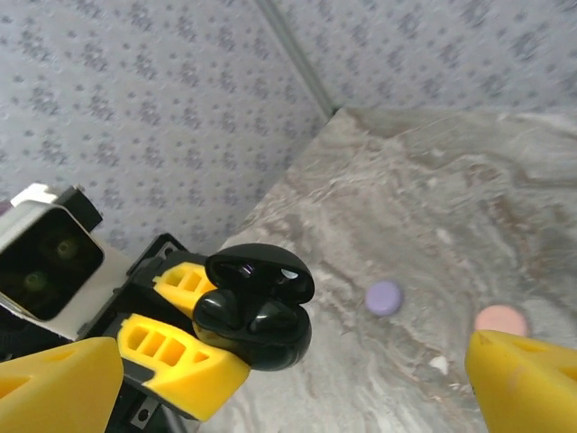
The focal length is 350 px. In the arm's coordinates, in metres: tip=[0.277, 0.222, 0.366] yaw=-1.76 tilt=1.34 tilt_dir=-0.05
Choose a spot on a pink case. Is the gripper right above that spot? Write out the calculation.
Pink case: pixel (500, 319)
Going straight down, the gripper lands: below the picture
Gap right in the picture ≈ 0.067 m
Gap up in the picture ≈ 0.162 m
Picture right, in the arm's axes = (cos(yaw), sin(yaw)) = (cos(-1.76), sin(-1.76)) = (-0.188, -0.982)
Picture up, in the arm's axes = (-sin(yaw), cos(yaw)) = (0.982, -0.188)
Move = gap right × picture right + gap up × picture up = 0.067 × (-0.188, -0.982) + 0.162 × (0.982, -0.188) = (0.146, -0.096) m
Target = tip + move = (0.277, 0.222) + (0.146, -0.096) = (0.423, 0.126) m
Distance to move = √(0.146² + (-0.096)²) = 0.175 m
Lined up (within 0.02 m)? 0.175 ≥ 0.02, so no
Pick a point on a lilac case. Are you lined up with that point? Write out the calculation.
Lilac case: pixel (385, 297)
Going straight down, the gripper lands: below the picture
Gap right in the picture ≈ -0.047 m
Gap up in the picture ≈ 0.237 m
Picture right, in the arm's axes = (cos(yaw), sin(yaw)) = (cos(-1.76), sin(-1.76)) = (-0.188, -0.982)
Picture up, in the arm's axes = (-sin(yaw), cos(yaw)) = (0.982, -0.188)
Move = gap right × picture right + gap up × picture up = -0.047 × (-0.188, -0.982) + 0.237 × (0.982, -0.188) = (0.242, 0.002) m
Target = tip + move = (0.277, 0.222) + (0.242, 0.002) = (0.519, 0.224) m
Distance to move = √(0.242² + 0.002²) = 0.242 m
Lined up (within 0.02 m)? 0.242 ≥ 0.02, so no
